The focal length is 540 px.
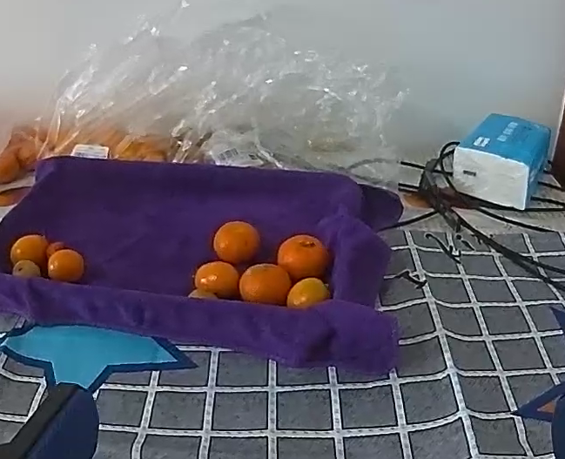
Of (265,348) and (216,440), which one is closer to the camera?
(216,440)

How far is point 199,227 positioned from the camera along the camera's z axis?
1.719ft

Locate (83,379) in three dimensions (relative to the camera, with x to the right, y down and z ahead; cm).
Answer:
(-14.9, 11.0, 36.9)

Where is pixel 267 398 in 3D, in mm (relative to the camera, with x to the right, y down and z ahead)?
(-11, 115, 356)

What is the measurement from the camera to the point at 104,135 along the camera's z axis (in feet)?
2.053

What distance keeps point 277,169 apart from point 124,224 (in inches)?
6.55

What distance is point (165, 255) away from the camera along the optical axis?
1.590ft

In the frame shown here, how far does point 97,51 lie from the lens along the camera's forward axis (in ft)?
1.965

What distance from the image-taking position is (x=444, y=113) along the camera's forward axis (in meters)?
0.688

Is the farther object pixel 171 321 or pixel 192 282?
pixel 192 282

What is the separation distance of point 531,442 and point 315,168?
1.231 feet

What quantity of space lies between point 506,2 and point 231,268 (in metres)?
0.494

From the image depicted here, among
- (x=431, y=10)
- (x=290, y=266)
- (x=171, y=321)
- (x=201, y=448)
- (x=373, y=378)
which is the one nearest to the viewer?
(x=201, y=448)

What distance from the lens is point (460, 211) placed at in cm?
55.9

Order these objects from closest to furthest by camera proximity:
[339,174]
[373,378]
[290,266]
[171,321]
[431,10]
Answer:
[373,378]
[171,321]
[290,266]
[339,174]
[431,10]

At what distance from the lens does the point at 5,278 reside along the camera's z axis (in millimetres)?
405

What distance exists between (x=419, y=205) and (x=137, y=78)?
0.368 meters

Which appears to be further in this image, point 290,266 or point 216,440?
point 290,266

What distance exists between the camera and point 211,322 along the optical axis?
391mm

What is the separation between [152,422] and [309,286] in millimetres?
155

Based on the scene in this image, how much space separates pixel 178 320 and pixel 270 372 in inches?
3.10

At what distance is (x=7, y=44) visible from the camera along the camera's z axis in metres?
0.643

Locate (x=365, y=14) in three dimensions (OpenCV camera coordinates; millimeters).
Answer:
(99, -268, 626)
